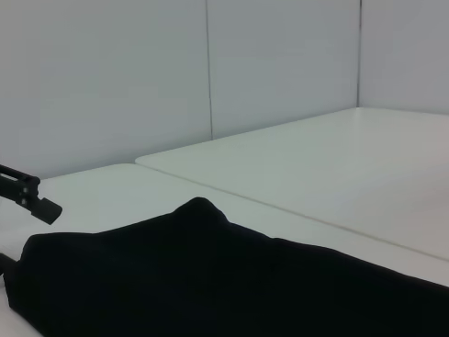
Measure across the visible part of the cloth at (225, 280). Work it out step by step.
True span ≈ 33.1 cm
Edges: (5, 280), (425, 280)
Apparent span = 425 − 5 = 420 px
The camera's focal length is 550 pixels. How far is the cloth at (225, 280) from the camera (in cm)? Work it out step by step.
Distance from the camera = focal length × true span / apparent span = 550 × 33.1 / 420 = 43.3 cm
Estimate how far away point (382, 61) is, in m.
1.143
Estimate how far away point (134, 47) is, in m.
0.890
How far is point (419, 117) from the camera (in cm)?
107.2
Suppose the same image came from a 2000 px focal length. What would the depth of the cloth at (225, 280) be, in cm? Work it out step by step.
Distance from the camera = focal length × true span / apparent span = 2000 × 33.1 / 420 = 157.6 cm
